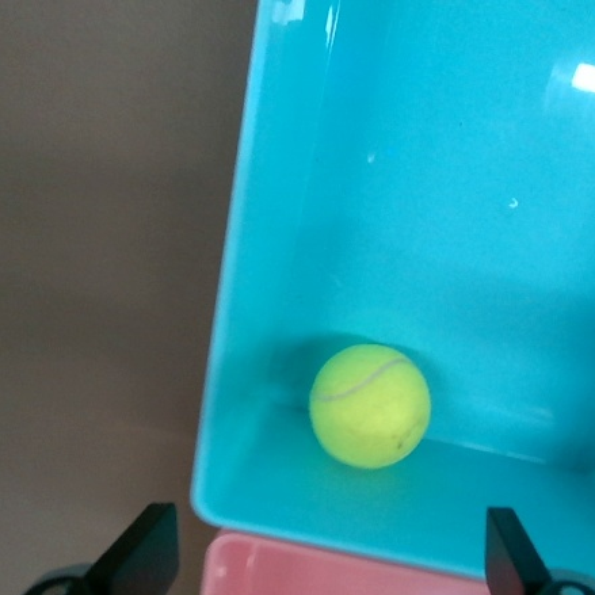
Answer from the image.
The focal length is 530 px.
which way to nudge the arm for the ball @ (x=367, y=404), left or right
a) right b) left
a
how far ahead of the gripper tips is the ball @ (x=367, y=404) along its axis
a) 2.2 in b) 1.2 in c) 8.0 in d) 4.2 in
d
